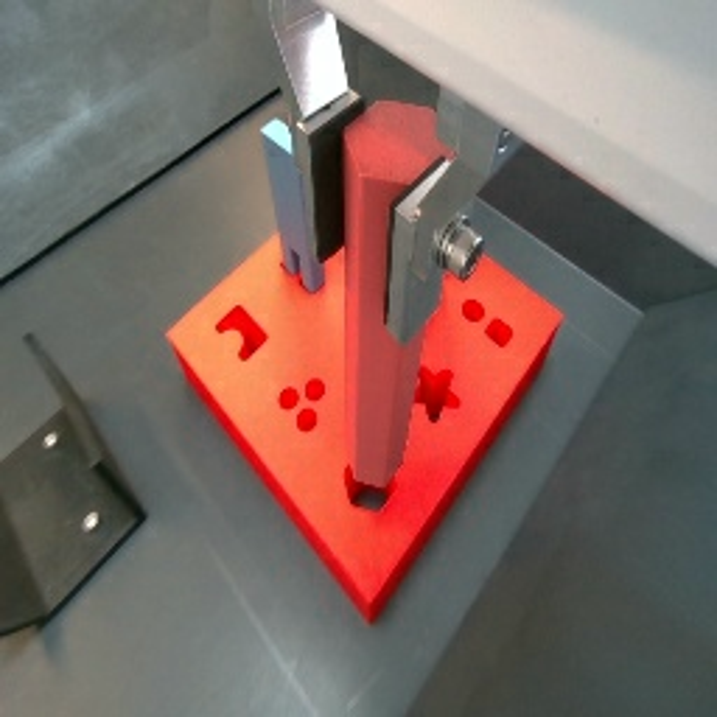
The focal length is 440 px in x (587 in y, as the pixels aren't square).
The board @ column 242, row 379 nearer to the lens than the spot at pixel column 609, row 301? yes
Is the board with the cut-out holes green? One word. Red
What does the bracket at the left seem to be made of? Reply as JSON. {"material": "metal"}
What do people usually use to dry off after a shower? A towel
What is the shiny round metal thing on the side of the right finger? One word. Bolt
